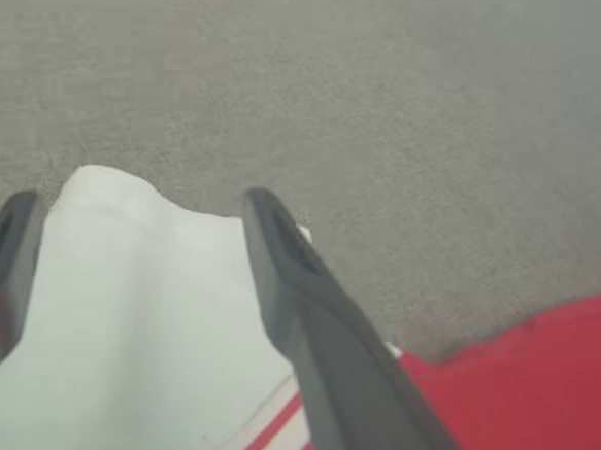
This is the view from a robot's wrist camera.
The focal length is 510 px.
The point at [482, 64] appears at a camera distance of 375 mm.
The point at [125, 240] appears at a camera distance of 183 mm.
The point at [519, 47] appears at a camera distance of 413 mm.
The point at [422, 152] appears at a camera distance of 293 mm.
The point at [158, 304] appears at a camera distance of 180 mm.
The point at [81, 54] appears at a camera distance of 227 mm.
